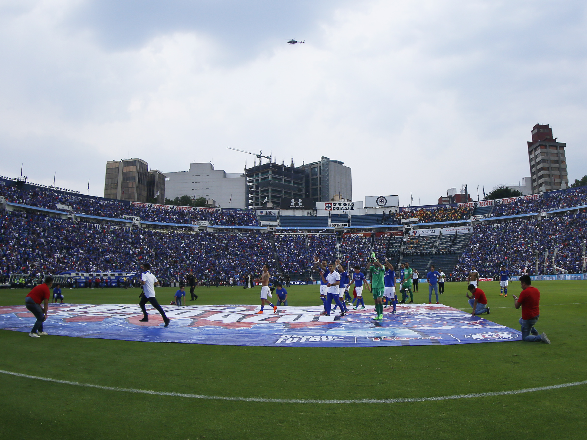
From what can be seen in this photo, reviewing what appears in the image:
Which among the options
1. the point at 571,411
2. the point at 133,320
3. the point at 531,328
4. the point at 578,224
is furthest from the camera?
the point at 578,224

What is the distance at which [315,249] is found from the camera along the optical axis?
2719 inches

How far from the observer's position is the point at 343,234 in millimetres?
76208

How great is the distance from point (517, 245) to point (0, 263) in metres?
64.2

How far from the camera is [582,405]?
5.49 meters

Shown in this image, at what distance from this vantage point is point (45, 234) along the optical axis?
46.8m

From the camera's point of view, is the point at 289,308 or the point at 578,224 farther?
the point at 578,224

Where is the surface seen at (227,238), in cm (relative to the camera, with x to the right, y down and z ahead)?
(-1112, 317, 6579)

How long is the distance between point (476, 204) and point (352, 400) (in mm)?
75595

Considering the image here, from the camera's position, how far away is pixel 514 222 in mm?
65653

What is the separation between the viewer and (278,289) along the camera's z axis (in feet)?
68.9

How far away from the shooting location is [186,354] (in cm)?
835

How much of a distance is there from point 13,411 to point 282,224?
73.5 meters

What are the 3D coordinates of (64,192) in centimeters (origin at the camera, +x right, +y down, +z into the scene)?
(-3465, -419, 5733)

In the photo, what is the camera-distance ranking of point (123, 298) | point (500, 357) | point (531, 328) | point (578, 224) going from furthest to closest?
point (578, 224) → point (123, 298) → point (531, 328) → point (500, 357)

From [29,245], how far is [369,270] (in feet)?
136

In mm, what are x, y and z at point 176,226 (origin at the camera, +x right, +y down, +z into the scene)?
(-19829, 1092, 65874)

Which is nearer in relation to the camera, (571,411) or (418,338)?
(571,411)

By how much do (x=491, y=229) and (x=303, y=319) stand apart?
59.3 metres

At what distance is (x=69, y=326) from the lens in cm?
1219

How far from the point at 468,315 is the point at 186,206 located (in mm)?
64946

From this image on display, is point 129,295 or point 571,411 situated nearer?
point 571,411

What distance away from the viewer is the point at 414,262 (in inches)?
2664
